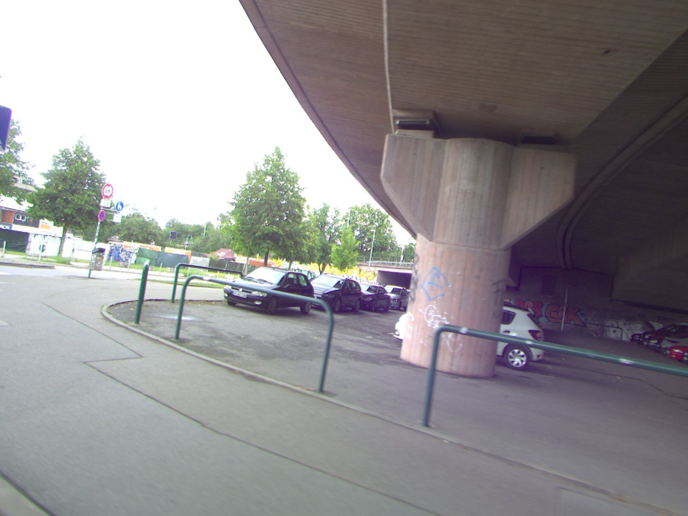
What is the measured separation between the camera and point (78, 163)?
3647 cm

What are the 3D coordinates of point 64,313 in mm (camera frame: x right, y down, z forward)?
(-5048, 977, 8062)

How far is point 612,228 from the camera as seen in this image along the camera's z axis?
23.4 m

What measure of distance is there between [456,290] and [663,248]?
17542mm

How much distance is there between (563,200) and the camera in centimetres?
841

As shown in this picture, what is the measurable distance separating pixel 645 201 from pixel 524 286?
936 inches

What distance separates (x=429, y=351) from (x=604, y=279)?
121ft

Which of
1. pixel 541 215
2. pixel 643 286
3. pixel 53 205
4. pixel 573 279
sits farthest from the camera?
pixel 573 279

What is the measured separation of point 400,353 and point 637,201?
1473 cm

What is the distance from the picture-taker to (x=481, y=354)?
8366mm

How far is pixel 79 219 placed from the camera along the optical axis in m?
36.7

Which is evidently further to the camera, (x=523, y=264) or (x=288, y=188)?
(x=523, y=264)

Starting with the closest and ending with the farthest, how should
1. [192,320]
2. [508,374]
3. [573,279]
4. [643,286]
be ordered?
[192,320]
[508,374]
[643,286]
[573,279]

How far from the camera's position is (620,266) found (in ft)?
105

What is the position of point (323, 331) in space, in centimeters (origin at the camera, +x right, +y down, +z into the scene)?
(-56, 193, 1191)

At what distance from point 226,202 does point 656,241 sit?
24.5 meters

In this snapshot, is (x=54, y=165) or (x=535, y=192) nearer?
(x=535, y=192)

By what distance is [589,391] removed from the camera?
912 cm

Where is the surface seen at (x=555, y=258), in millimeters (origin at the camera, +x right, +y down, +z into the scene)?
(17456, 26, 35458)

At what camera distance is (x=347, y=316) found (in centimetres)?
1744

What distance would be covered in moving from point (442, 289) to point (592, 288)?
3661 cm

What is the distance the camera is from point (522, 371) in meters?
10.8

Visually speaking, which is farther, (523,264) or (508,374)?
(523,264)
